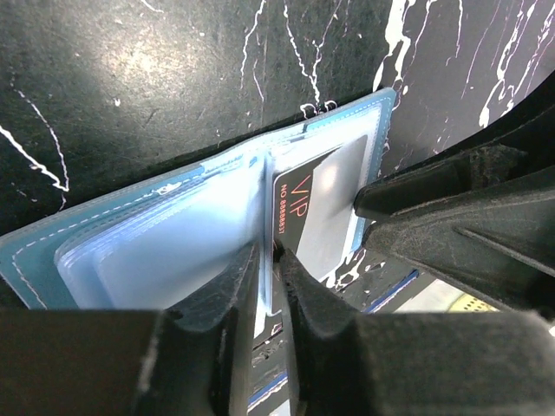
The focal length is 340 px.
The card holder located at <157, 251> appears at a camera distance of 105 mm.
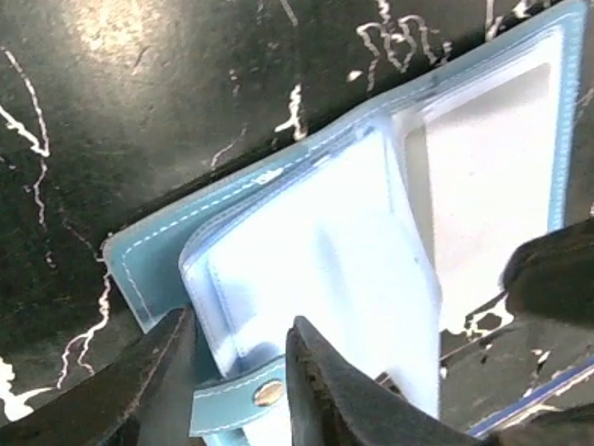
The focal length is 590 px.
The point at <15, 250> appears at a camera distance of 131 mm.
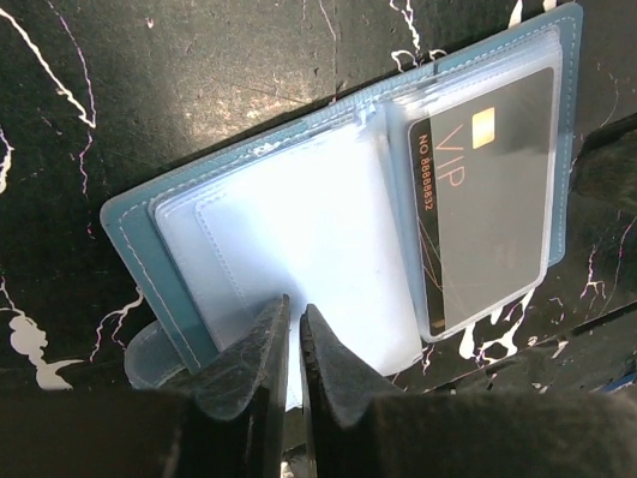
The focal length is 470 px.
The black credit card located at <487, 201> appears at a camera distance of 164 mm.
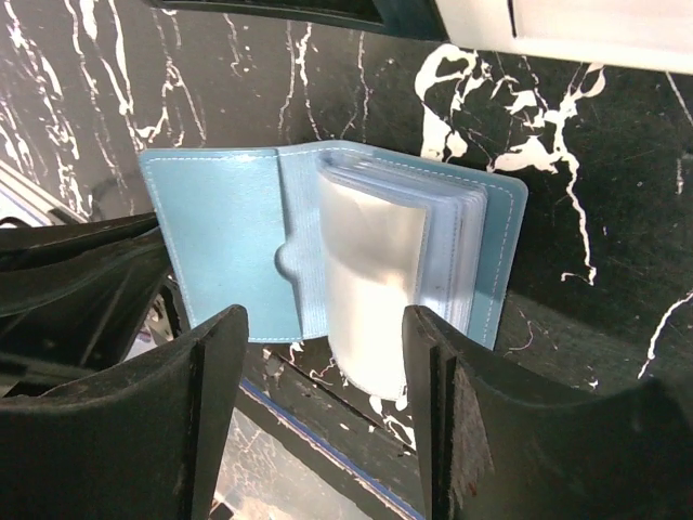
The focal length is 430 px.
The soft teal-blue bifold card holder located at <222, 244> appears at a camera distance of 190 mm.
